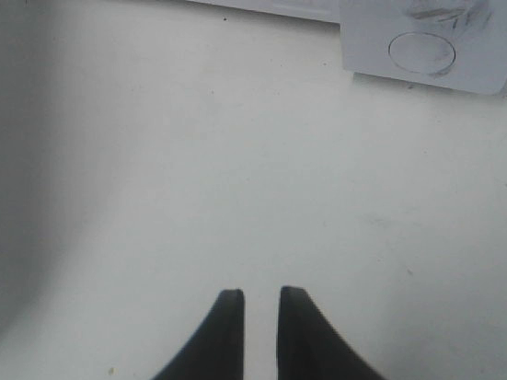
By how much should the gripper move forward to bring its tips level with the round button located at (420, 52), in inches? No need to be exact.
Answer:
7
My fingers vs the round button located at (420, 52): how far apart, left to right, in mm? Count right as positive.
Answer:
95
